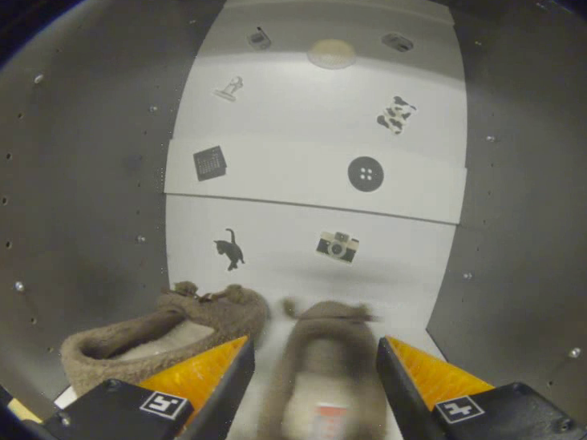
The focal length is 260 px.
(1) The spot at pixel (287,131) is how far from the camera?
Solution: 276 millimeters.
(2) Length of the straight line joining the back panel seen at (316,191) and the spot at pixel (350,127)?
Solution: 91 millimeters.
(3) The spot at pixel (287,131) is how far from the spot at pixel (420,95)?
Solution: 169 millimeters.
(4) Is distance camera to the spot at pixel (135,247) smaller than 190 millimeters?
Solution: No.
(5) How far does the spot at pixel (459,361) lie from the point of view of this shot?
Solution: 187 millimeters.
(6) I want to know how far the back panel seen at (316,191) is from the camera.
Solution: 279 millimeters.
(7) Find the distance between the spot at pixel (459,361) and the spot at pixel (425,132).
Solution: 290 millimeters.
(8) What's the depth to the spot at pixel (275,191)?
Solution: 283 millimeters.
